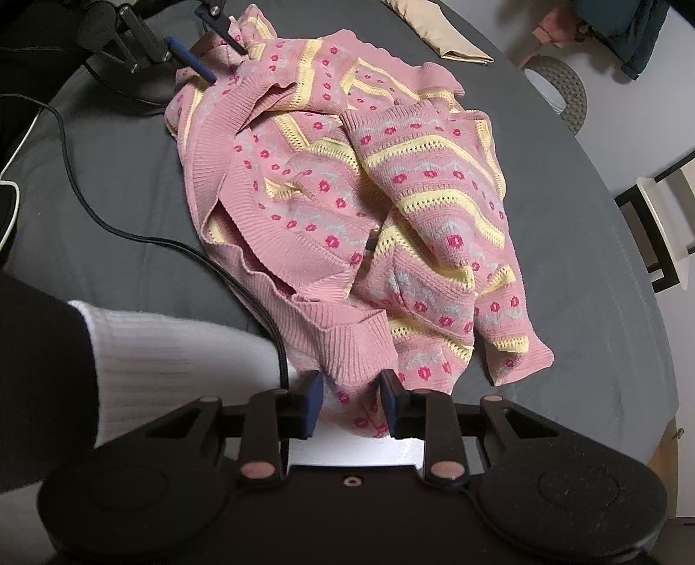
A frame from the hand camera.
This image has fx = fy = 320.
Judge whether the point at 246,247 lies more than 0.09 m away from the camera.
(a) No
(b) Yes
(b)
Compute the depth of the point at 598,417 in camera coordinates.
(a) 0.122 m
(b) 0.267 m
(b)
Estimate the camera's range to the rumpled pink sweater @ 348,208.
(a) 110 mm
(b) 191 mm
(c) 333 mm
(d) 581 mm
(b)
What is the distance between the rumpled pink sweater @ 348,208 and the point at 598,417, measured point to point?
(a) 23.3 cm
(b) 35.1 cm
(b)
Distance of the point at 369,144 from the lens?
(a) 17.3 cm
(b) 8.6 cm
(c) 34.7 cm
(a)
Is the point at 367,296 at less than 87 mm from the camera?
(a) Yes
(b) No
(b)
